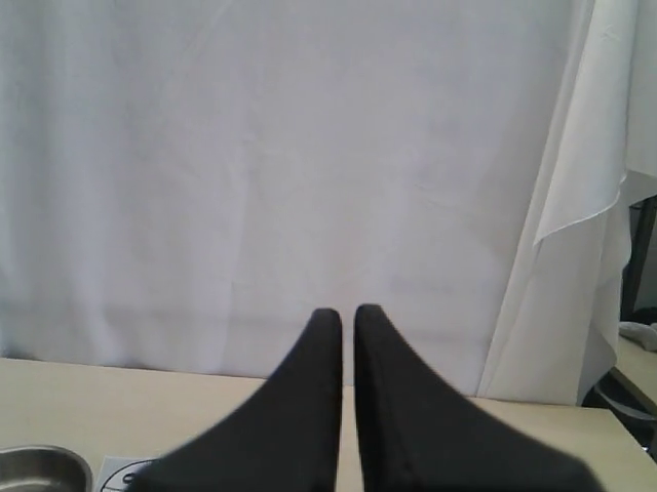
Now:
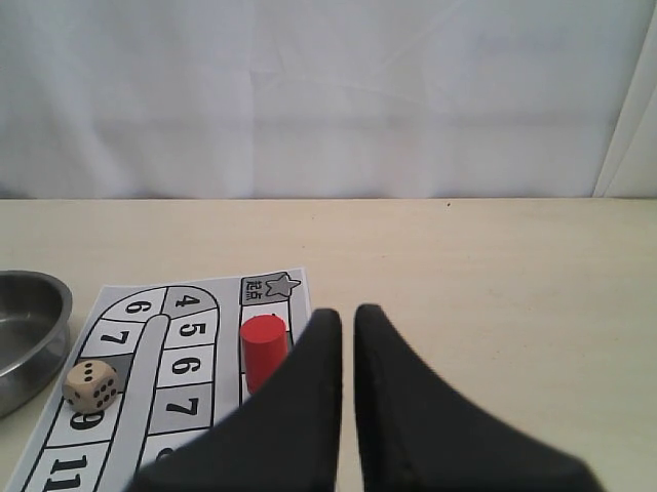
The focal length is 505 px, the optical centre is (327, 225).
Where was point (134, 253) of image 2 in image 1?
[126, 425]
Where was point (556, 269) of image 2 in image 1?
hidden
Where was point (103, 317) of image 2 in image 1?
[106, 486]
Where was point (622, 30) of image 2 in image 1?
[489, 286]
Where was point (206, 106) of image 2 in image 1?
[196, 304]
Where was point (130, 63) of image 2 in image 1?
[144, 270]
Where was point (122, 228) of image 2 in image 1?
[115, 397]
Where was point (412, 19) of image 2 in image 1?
[350, 264]
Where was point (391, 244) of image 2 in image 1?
hidden
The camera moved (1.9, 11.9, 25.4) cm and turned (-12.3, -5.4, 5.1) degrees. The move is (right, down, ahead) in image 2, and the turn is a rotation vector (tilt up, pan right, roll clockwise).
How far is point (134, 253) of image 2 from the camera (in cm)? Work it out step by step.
Match in image 1: (126, 425)
Lens distortion: small
Without the rotation = (126, 425) rotated by (12.3, 5.4, -5.1) degrees = (202, 317)
Disparity in x = 202 - 134 = 68 px
Pixels from centre = 202 - 327 = -125 px
Depth = (focal length * move right - pixels from centre * move ahead) / disparity = (505 * 1.9 - (-125) * 25.4) / 68 = (959.5 - (-3175)) / 68 = 4134.5 / 68 = 60.8 cm
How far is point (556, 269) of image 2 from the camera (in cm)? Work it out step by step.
Match in image 1: hidden, so can't triangulate
Depth by eye ~ 54.1 cm
